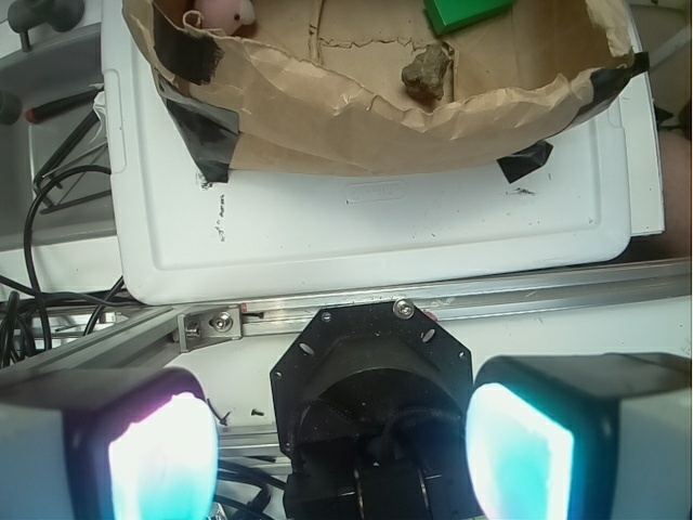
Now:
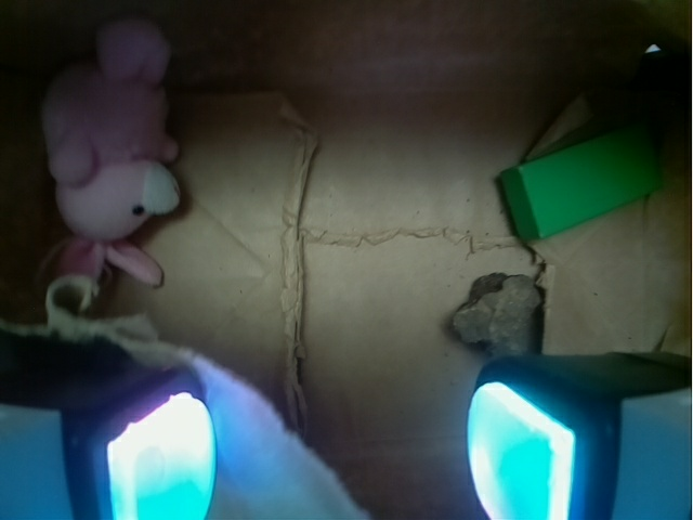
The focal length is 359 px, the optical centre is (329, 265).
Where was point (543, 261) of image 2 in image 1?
[452, 49]
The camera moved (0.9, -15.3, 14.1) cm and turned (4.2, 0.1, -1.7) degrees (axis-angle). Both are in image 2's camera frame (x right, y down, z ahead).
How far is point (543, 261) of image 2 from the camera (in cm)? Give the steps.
In image 1: (452, 49)
Lens distortion: too large to triangulate
Depth ≈ 16.7 cm
